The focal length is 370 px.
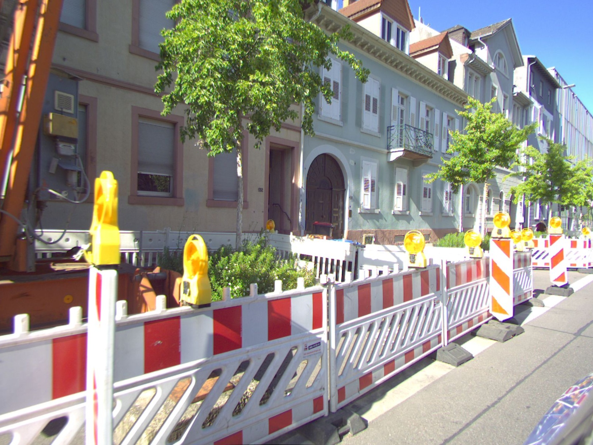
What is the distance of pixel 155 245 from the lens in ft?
21.7

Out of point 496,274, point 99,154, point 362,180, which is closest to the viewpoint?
point 496,274

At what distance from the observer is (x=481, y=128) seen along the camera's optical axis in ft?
50.2

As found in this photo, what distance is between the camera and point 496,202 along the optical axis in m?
27.6

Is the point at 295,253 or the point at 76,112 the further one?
the point at 295,253

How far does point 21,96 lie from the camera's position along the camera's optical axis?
8.28 ft

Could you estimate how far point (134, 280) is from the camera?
6.54 meters

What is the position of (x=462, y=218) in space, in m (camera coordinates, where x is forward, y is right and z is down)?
(23.30, 10.16, -0.23)

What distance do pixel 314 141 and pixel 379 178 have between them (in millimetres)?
4513

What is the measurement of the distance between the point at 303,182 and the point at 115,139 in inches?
260

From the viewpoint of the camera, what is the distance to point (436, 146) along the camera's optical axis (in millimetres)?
20472

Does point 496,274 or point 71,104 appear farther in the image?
point 496,274

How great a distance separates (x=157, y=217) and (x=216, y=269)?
14.5 feet

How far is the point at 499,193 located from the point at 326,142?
63.7 feet

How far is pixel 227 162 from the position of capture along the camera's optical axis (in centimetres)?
1105

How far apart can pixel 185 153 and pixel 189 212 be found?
155 cm

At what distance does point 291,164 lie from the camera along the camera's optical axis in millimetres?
13041

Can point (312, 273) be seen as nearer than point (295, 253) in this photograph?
Yes

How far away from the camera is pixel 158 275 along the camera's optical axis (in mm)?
6030

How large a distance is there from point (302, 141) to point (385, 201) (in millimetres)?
5980

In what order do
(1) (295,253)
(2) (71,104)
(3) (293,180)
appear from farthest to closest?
(3) (293,180), (1) (295,253), (2) (71,104)

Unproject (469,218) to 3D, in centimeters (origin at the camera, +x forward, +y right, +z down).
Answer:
(2464, 1117, -23)

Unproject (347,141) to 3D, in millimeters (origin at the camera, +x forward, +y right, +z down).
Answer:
(14953, 2047, -3144)
